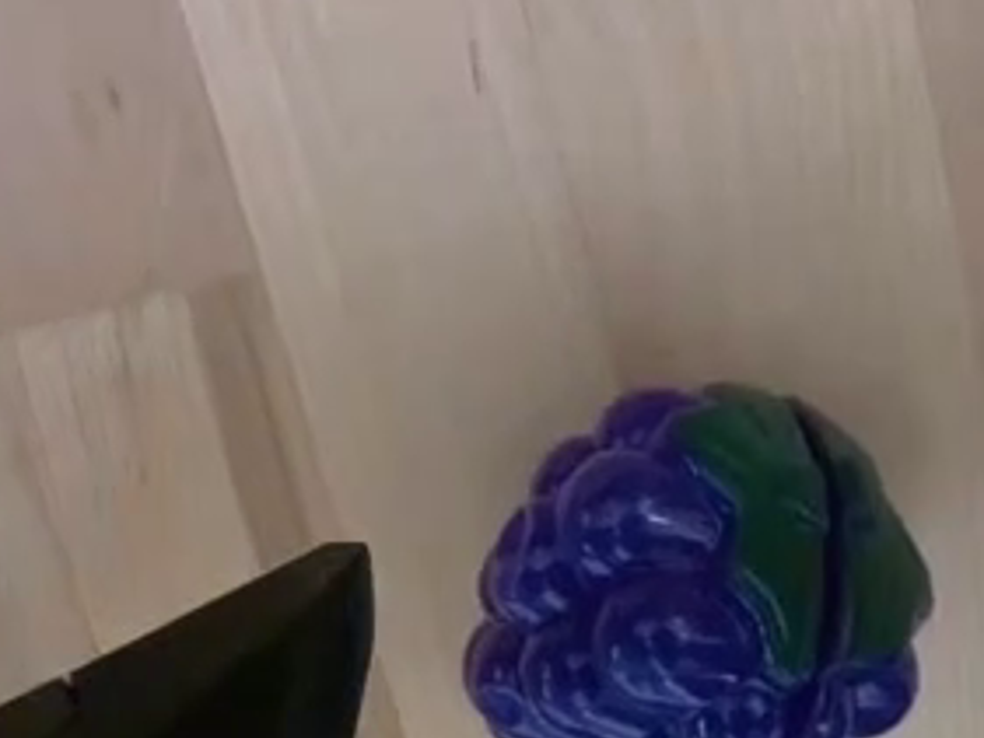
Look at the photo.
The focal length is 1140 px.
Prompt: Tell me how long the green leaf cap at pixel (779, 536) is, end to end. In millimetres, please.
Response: 33 mm.

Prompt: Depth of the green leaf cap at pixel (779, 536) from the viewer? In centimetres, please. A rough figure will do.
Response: 11 cm.

